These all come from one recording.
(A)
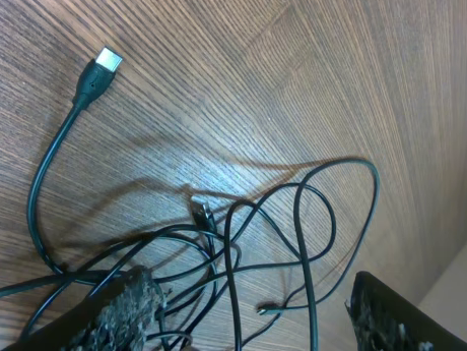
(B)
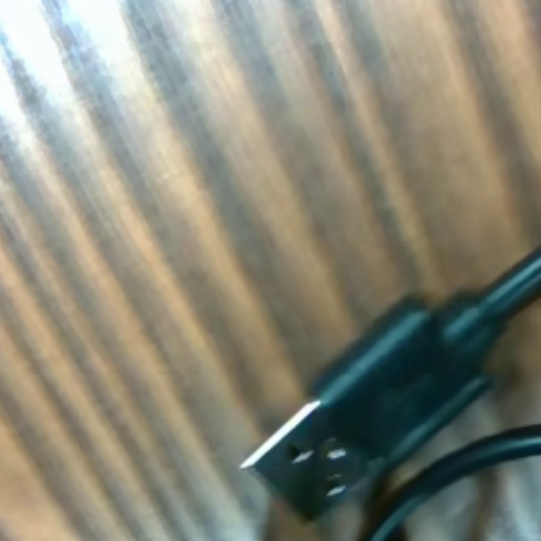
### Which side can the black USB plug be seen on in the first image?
Left.

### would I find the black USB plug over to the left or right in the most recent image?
Right.

